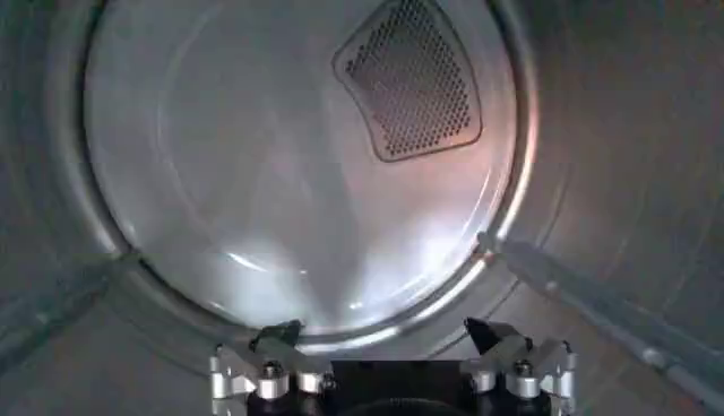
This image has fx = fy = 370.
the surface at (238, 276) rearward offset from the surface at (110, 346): 14.4 centimeters.
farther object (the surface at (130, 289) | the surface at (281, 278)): The surface at (281, 278).
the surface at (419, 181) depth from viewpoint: 56.4 centimeters.
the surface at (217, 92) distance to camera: 50.6 centimeters.
